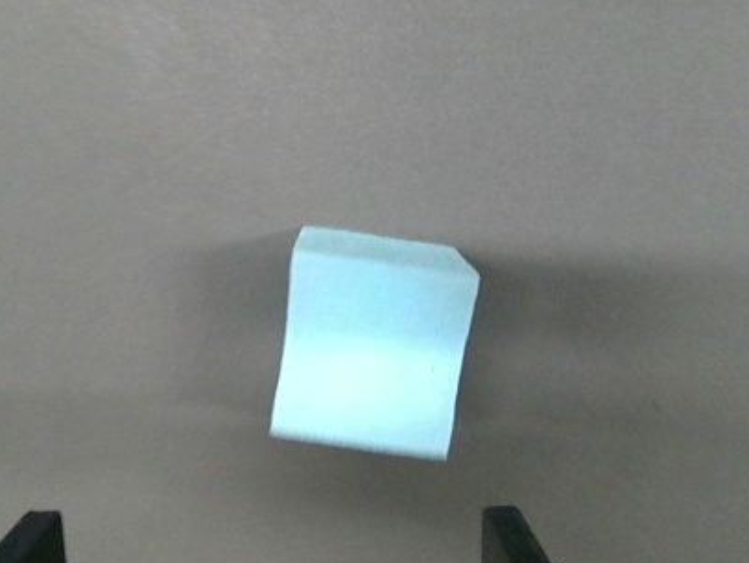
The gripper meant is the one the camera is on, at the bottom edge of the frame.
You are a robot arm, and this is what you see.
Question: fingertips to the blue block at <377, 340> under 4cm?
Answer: Nope

